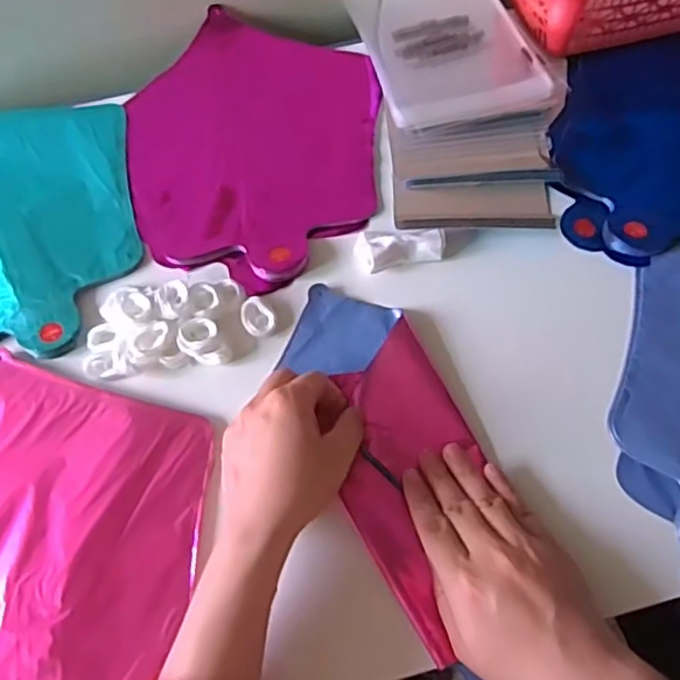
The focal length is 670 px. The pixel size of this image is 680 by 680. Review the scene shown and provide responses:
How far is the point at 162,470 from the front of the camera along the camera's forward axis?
0.43 m

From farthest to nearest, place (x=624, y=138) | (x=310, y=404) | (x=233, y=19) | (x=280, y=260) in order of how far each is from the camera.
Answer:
(x=233, y=19) > (x=624, y=138) > (x=280, y=260) > (x=310, y=404)

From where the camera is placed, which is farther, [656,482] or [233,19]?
[233,19]

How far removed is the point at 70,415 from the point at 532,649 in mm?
312

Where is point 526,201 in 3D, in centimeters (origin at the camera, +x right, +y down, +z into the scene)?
(14.2, -10.6, 50.2)

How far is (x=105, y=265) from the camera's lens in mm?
496

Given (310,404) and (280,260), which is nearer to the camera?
(310,404)

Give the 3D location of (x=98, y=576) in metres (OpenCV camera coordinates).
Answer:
(-0.142, 0.139, 0.402)

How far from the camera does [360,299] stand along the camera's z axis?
0.48 m

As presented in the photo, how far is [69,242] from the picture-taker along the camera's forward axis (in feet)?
1.66

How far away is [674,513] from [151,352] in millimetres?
345

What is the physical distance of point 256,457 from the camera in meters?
0.37

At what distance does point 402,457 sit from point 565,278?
0.18 meters

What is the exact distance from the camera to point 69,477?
1.400 ft

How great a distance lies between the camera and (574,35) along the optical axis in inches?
21.24

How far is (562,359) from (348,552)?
0.20 metres

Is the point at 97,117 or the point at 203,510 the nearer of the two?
the point at 203,510

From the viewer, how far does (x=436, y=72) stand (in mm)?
546

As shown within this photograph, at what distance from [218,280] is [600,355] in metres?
0.27

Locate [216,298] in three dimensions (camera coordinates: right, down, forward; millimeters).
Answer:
(-85, -30, 461)

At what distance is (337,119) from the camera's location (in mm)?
540

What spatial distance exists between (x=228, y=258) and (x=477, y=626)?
298 mm

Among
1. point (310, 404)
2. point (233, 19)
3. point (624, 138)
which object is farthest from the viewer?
point (233, 19)
